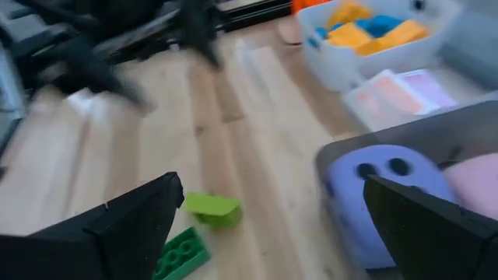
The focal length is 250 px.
Query: If this photo were flipped vertically, which side of the pink die @ [471, 175] would the green block @ [216, 210] appear on, right or left?
Result: left
Query: If the pink die @ [471, 175] gets towed away from the middle of the image, which side goes first, left or right?
Result: right
